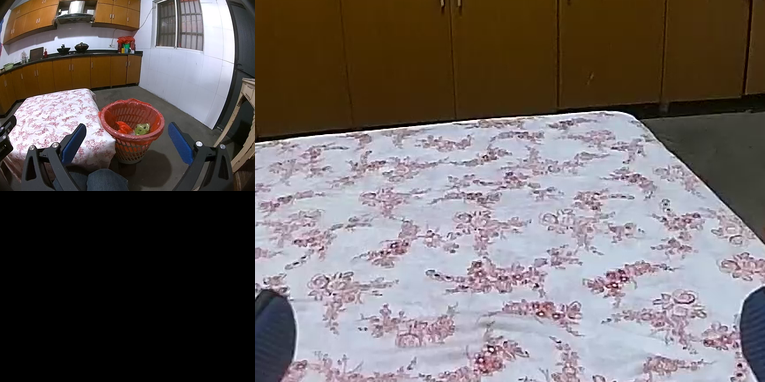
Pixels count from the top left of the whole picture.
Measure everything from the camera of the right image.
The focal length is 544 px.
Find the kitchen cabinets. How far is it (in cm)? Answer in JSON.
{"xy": [392, 30], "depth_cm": 181.0}
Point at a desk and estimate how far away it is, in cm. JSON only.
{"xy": [436, 277], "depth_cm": 40.9}
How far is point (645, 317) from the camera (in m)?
0.357
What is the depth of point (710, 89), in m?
2.105
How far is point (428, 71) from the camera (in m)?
1.889
